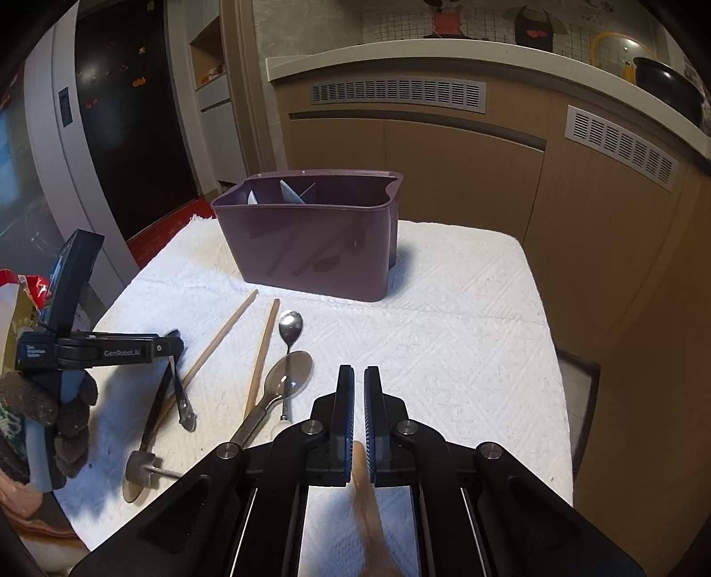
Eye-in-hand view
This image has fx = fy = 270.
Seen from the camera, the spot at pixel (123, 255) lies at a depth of seventy-one centimetres.
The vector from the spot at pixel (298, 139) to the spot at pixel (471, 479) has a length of one hundred twelve centimetres.
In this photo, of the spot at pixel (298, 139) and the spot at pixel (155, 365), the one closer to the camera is the spot at pixel (155, 365).
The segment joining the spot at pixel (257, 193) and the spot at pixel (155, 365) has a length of twenty-three centimetres.
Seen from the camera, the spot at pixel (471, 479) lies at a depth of six centimetres.
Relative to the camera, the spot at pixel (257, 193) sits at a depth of thirty centimetres.
